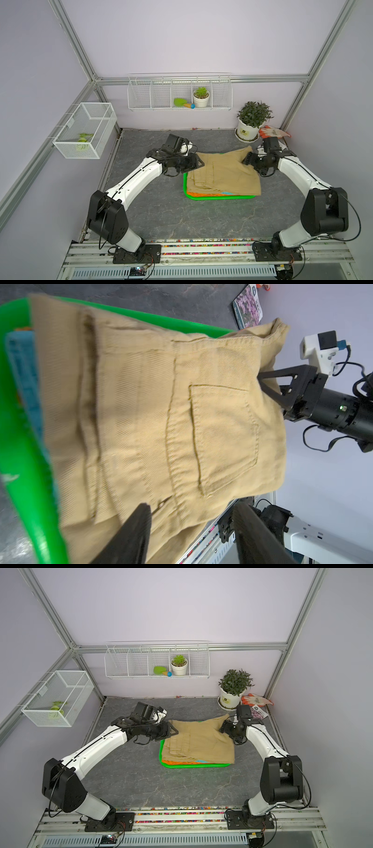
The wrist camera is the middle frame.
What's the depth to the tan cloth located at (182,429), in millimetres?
about 174 millimetres
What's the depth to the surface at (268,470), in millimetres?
about 259 millimetres
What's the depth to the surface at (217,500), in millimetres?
about 198 millimetres
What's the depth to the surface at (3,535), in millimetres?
about 176 millimetres
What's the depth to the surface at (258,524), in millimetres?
about 74 millimetres
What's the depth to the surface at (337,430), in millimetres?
about 252 millimetres
